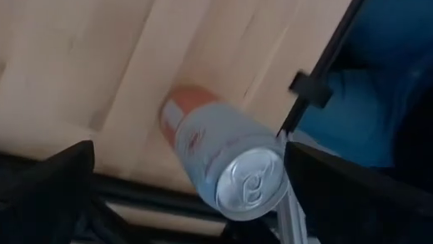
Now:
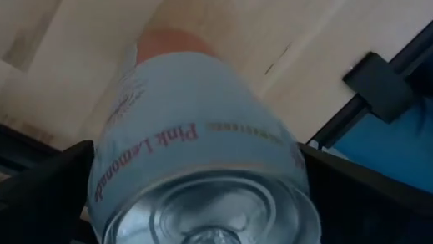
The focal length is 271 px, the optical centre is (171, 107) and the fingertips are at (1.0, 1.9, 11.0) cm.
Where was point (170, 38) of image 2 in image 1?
[191, 95]
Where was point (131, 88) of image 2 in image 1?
[196, 129]
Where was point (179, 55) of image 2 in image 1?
[208, 107]
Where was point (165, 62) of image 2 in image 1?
[203, 113]
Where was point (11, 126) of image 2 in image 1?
[96, 170]
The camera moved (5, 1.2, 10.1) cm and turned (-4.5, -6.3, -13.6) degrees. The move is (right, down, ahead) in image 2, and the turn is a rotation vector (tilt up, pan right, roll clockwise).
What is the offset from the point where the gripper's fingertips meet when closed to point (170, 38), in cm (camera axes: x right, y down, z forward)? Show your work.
In image 1: (191, 95)
Lens distortion: small
Corrected for the turn = (191, 95) rotated by (4.5, 6.3, 13.6) degrees = (226, 82)
Disparity in x = 226 - 170 = 56 px
Pixels from centre = 226 - 171 = 55 px
Depth = (focal length × move right - pixels from centre × move ahead) / disparity = (271 × 5 - 55 × 10.1) / 56 = (1355 - 555.5) / 56 = 799.5 / 56 = 14.3 cm
Right of the camera = (x - centre x) × depth / focal length = (170 - 171) × 14.3 / 271 = -0.1 cm
Down from the camera = (y - centre y) × depth / focal length = (38 - 107) × 14.3 / 271 = -3.6 cm
From the fingertips = (right, down, depth) - fingertips = (-0.1, -3.6, 14.3) - (1.0, 1.9, 11.0) = (-1.1, -5.5, 3.3) cm
Is that point where the fingertips would close? no
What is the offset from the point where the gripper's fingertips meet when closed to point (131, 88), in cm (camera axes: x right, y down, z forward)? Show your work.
In image 1: (196, 129)
Lens distortion: small
Corrected for the turn = (196, 129) rotated by (4.5, 6.3, 13.6) degrees = (223, 117)
Disparity in x = 223 - 131 = 92 px
Pixels from centre = 223 - 171 = 52 px
Depth = (focal length × move right - pixels from centre × move ahead) / disparity = (271 × 5 - 52 × 10.1) / 92 = (1355 - 525.2) / 92 = 829.8 / 92 = 9.0 cm
Right of the camera = (x - centre x) × depth / focal length = (131 - 171) × 9.0 / 271 = -1.3 cm
Down from the camera = (y - centre y) × depth / focal length = (88 - 107) × 9.0 / 271 = -0.6 cm
From the fingertips = (right, down, depth) - fingertips = (-1.3, -0.6, 9.0) - (1.0, 1.9, 11.0) = (-2.3, -2.5, -2.0) cm
Is that point where the fingertips would close? no
